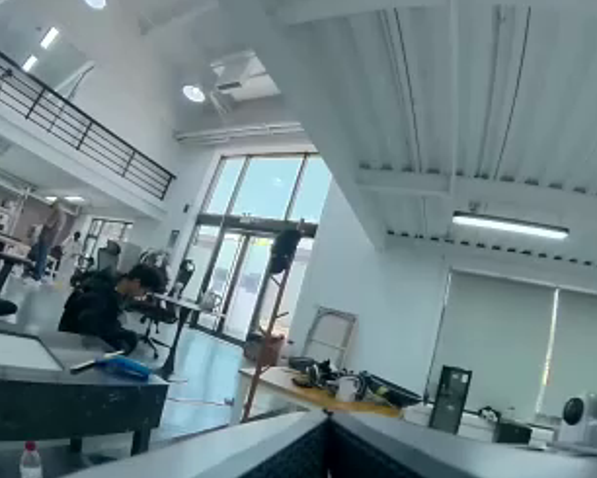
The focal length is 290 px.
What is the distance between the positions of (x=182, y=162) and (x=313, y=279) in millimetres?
4859

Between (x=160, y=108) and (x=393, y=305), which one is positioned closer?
(x=393, y=305)

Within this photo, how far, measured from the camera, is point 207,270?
6.295 metres

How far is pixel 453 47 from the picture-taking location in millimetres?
1309

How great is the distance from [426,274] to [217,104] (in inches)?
219.89

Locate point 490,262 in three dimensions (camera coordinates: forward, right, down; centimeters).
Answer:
(396.3, 292.9, 32.1)

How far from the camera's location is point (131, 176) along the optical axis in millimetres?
6520

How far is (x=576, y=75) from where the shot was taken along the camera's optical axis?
122.7 centimetres

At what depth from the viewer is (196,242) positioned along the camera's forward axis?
263.08 inches

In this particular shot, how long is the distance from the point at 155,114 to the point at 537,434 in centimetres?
966.4

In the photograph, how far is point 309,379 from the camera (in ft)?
6.128

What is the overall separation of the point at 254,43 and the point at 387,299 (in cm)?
387.9

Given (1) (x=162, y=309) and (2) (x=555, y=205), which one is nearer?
(2) (x=555, y=205)

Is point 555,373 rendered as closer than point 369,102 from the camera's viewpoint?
No

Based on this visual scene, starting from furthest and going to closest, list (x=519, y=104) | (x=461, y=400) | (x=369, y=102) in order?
(x=461, y=400), (x=369, y=102), (x=519, y=104)

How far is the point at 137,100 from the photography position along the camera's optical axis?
6.367 metres

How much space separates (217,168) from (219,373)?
509.5 cm

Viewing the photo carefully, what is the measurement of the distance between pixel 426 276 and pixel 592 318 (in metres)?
2.791

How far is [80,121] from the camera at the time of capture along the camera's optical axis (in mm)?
5459

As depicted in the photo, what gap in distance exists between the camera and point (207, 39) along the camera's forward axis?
5.357 meters

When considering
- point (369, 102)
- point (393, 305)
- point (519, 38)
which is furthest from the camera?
point (393, 305)

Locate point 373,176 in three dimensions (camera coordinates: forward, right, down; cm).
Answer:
(302.3, 78.1, -66.7)

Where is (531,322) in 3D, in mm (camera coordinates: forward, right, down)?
(3544, 3489, 1218)
